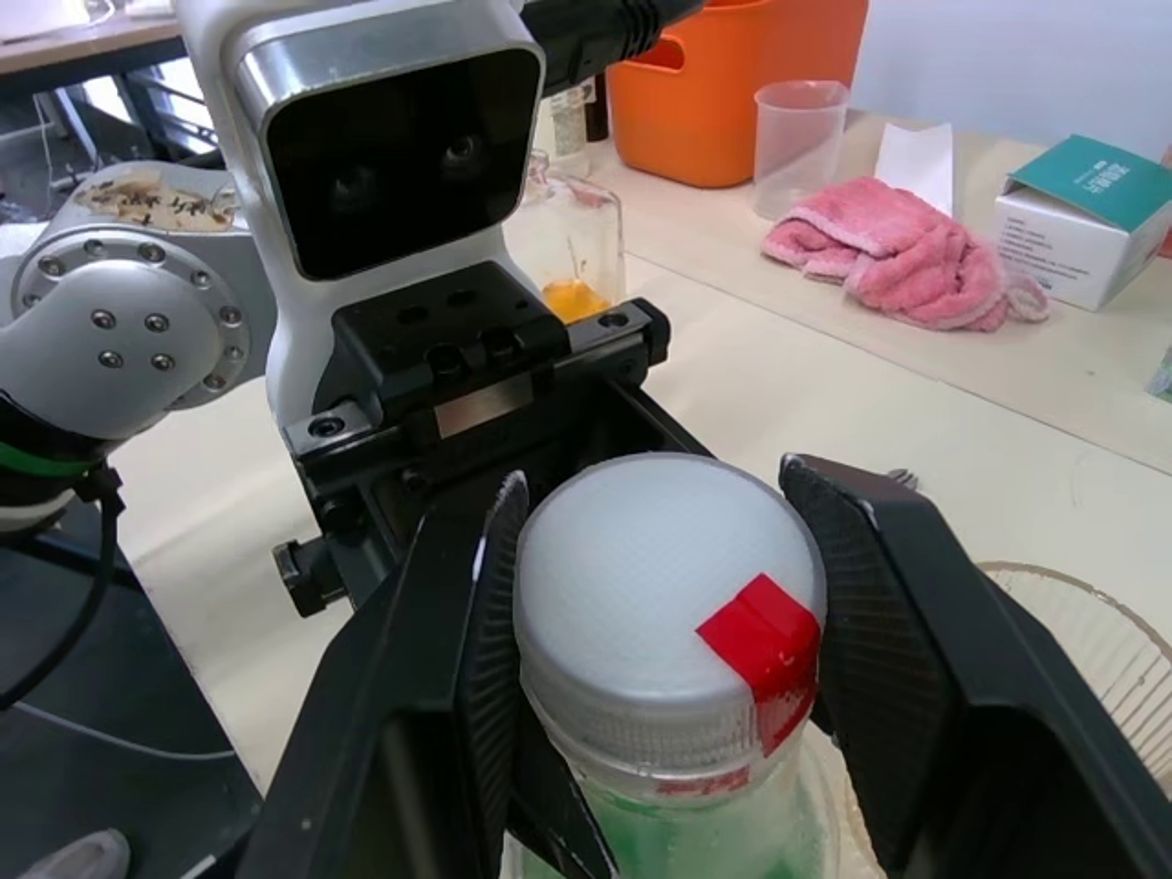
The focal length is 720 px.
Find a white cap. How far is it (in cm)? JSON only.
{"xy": [649, 544], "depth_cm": 8.3}
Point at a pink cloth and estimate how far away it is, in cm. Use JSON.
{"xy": [865, 237], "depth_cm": 49.7}
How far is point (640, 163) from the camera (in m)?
0.68
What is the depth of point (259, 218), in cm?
11.9
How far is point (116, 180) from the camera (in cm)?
19.1
